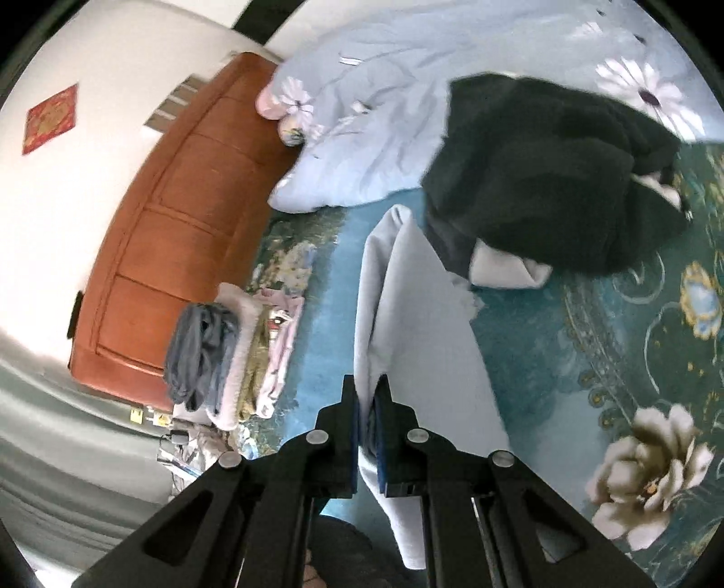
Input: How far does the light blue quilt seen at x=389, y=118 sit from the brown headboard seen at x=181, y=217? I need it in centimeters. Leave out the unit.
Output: 79.7
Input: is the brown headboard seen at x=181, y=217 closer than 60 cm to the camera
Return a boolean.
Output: False
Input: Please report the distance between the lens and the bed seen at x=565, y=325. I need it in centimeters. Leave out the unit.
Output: 25.7
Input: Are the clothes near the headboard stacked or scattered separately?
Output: Stacked
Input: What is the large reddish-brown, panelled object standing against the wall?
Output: A headboard
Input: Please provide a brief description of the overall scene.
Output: The photo shows a bed with a teal, flower-patterned cover, seen through a wide-angle camera with black gripper jaws at the bottom. The gripper holds a pale grey cloth, and a dark garment and a light blue floral quilt lie beyond it. A stack of clothing rests near the brown headboard on the left.
